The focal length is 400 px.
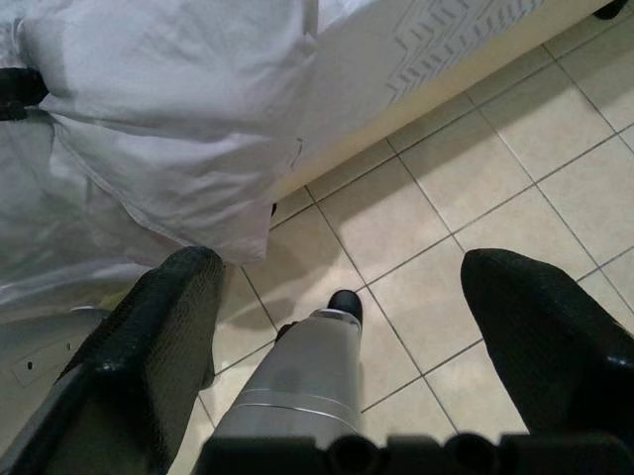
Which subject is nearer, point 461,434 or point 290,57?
point 461,434

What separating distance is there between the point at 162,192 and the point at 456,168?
59.2cm

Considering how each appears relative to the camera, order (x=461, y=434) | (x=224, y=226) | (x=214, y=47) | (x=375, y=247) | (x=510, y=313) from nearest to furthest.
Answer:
1. (x=461, y=434)
2. (x=510, y=313)
3. (x=214, y=47)
4. (x=224, y=226)
5. (x=375, y=247)

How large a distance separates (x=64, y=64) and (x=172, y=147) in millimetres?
80

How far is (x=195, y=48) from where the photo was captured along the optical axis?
247mm

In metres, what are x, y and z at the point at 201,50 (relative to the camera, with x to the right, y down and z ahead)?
(-0.072, -0.113, 0.247)

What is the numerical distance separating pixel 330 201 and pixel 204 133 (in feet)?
1.64

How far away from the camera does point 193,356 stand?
3.19 inches

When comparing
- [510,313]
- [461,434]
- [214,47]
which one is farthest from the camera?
[214,47]

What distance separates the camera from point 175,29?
246 millimetres

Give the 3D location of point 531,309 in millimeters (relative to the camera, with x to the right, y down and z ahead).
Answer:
(39, 14, 73)

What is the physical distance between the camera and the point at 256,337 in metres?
0.74

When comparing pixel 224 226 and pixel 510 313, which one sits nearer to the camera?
pixel 510 313

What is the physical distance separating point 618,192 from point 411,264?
38.5cm

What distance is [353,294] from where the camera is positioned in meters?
0.71

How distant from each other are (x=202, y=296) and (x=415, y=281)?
26.79 inches

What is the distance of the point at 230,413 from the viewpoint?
233 millimetres

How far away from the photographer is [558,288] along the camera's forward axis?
73mm

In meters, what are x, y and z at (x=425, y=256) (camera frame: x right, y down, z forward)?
(0.198, 0.043, 0.737)

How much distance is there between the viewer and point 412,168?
0.74 m

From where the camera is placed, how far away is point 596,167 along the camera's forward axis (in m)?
0.73

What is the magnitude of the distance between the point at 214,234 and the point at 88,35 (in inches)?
6.65

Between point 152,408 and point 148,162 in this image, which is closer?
point 152,408
